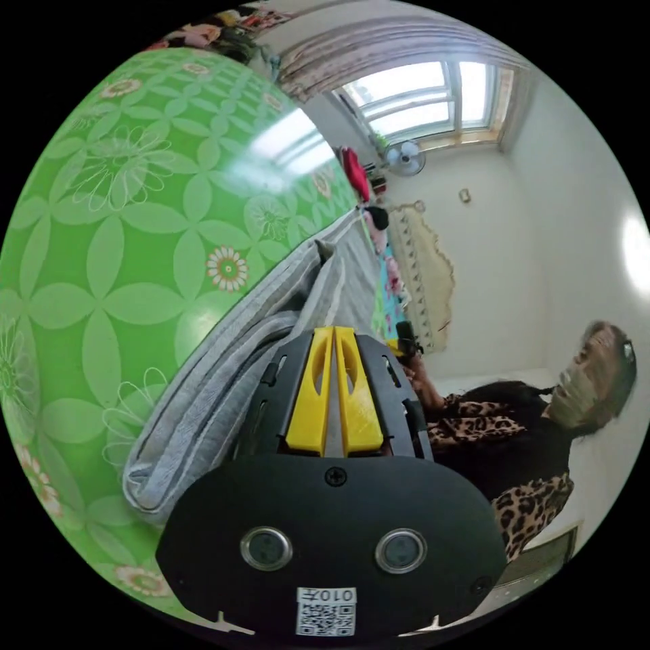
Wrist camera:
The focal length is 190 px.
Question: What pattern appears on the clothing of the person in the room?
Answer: Leopard print

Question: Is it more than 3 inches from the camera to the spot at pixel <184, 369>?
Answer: yes

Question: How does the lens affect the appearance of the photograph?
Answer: The scene appears as a strongly curved, circular fisheye view surrounded by black corners.

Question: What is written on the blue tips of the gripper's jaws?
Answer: The gripper's jaws are yellow rather than blue, and no writing is visible on them.

